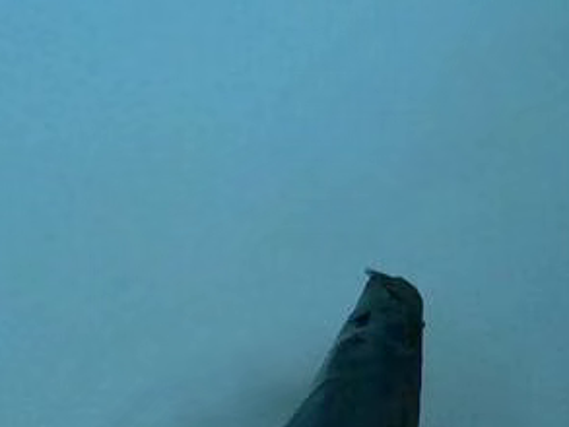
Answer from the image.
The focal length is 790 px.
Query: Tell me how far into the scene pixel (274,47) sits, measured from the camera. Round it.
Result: approx. 26cm
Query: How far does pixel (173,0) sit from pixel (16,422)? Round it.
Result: approx. 15cm
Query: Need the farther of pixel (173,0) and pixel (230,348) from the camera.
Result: pixel (230,348)
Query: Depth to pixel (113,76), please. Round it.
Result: approx. 24cm
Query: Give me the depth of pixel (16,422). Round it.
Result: approx. 29cm
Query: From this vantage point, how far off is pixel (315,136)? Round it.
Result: approx. 29cm
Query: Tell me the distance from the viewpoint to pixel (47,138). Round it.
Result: approx. 24cm
